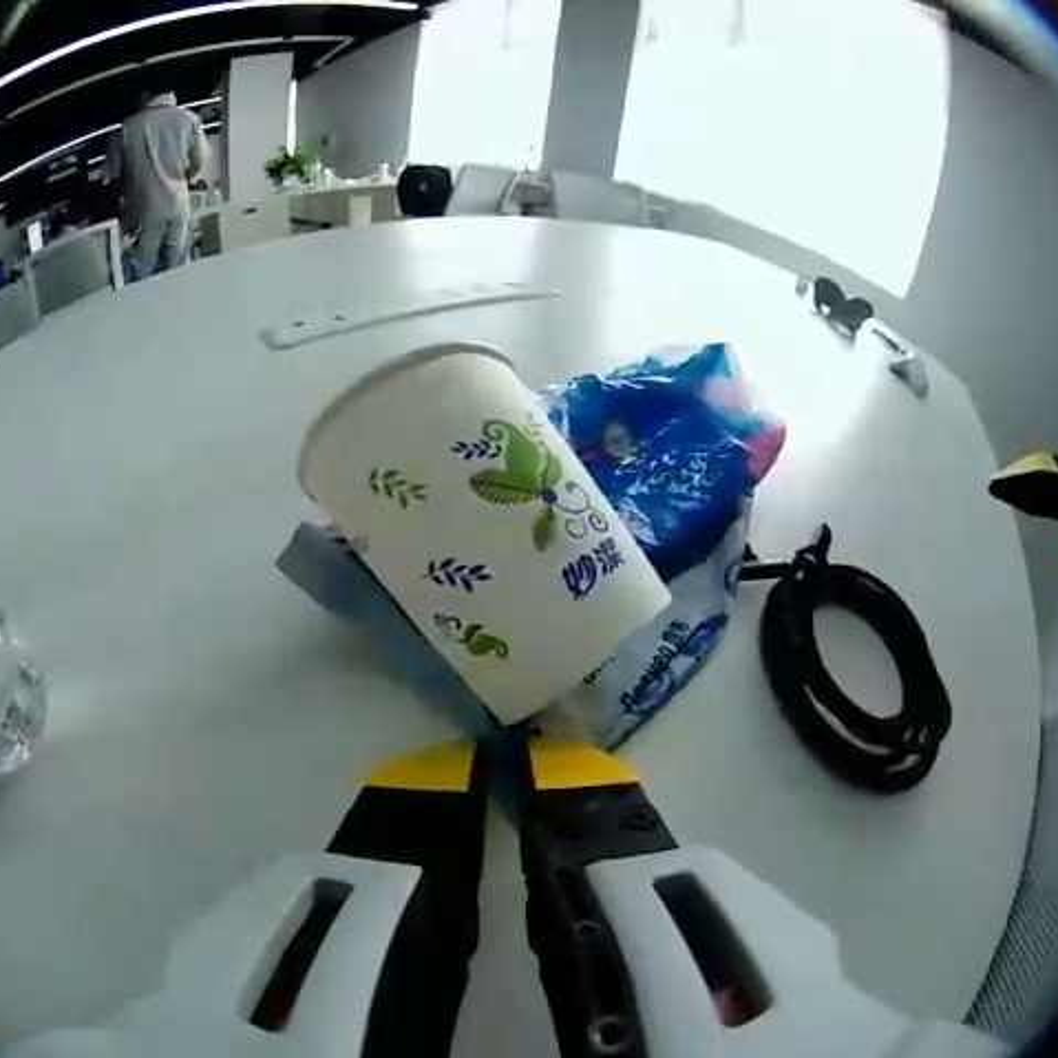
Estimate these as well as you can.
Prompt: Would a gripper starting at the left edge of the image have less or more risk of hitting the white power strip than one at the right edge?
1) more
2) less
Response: 1

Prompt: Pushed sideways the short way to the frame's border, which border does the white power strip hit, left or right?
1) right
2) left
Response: 2

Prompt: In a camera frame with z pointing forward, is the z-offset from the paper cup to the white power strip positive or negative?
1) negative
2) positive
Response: 2

